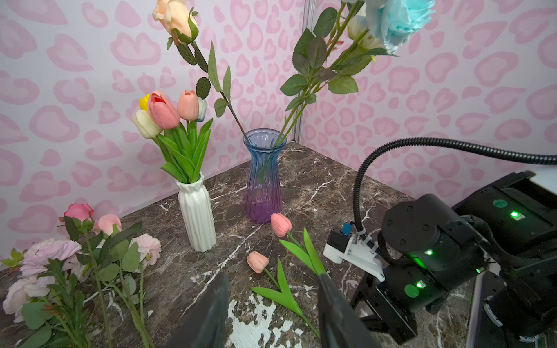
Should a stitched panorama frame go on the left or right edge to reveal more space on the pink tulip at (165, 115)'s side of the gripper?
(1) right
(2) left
(2)
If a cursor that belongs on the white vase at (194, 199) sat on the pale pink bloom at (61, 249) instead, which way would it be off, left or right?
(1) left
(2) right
(1)
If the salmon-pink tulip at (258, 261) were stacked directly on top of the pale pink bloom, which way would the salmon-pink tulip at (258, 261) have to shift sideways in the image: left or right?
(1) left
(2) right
(1)
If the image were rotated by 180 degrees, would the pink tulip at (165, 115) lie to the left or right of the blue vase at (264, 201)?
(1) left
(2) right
(2)
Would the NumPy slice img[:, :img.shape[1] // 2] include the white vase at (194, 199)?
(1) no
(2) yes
(2)
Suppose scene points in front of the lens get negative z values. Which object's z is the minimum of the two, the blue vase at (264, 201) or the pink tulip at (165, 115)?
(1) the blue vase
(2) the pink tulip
(1)
